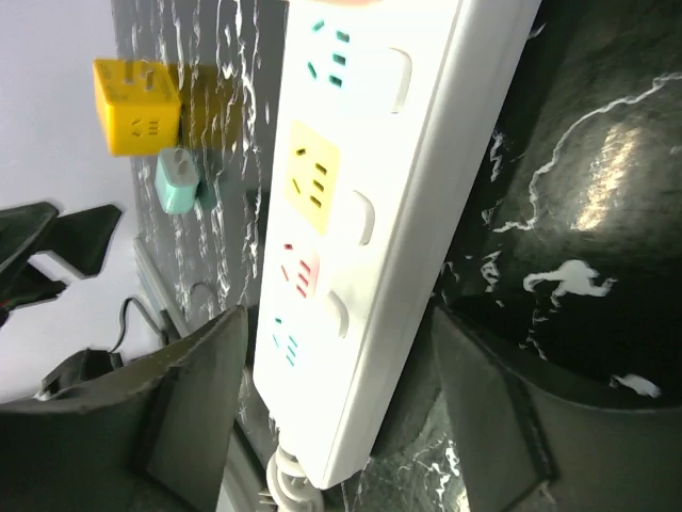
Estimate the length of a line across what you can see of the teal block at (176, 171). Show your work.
True size: about 5.9 cm
Opposite edges: (176, 147), (176, 213)
Apparent size = 213 - 147 = 66 px
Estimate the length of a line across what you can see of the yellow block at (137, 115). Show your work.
True size: about 8.0 cm
Opposite edges: (137, 61), (137, 155)
Apparent size = 155 - 61 = 94 px
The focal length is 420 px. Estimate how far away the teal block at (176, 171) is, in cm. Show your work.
Depth = focal length * true size / apparent size = 420 * 5.9 / 66 = 37.5 cm
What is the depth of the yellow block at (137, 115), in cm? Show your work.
Depth = focal length * true size / apparent size = 420 * 8.0 / 94 = 35.7 cm
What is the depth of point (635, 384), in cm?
10.3
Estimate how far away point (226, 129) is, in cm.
29.1
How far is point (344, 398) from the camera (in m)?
0.164
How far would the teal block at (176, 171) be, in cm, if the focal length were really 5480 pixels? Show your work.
Depth = focal length * true size / apparent size = 5480 * 5.9 / 66 = 489.9 cm
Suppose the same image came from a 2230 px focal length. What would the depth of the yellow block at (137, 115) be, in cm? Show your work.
Depth = focal length * true size / apparent size = 2230 * 8.0 / 94 = 189.8 cm
